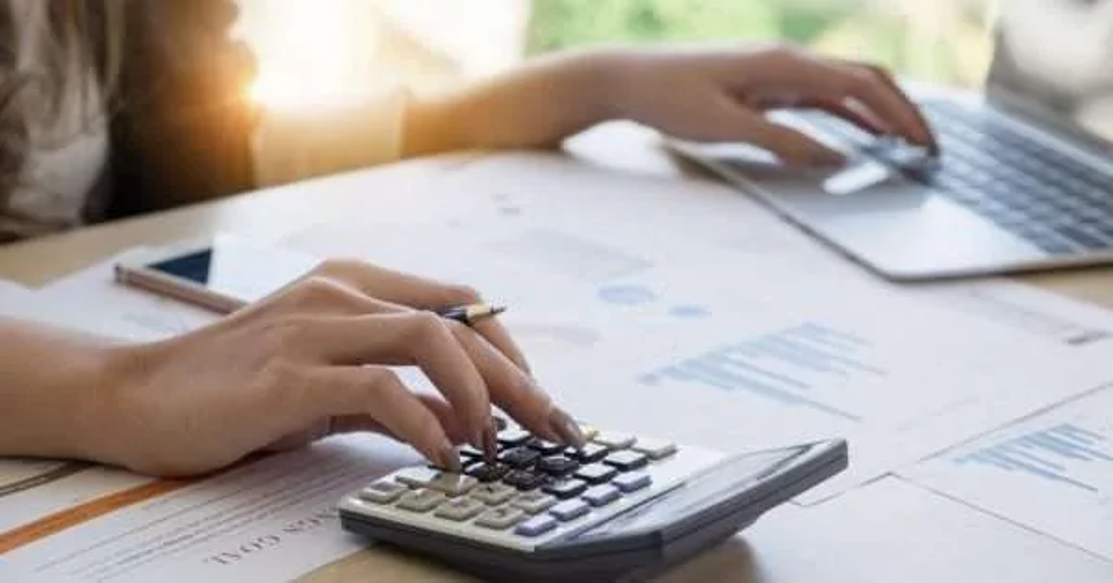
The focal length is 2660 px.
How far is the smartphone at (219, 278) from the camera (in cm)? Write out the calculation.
Edges: (115, 276), (322, 260)
Physical size parallel to the image plane ~ 11.8 cm
Apparent size = sqrt((322 - 115)**2 + (276 - 260)**2) = 208 px
Depth = focal length * physical size / apparent size = 2660 * 11.8 / 208 = 150.9 cm
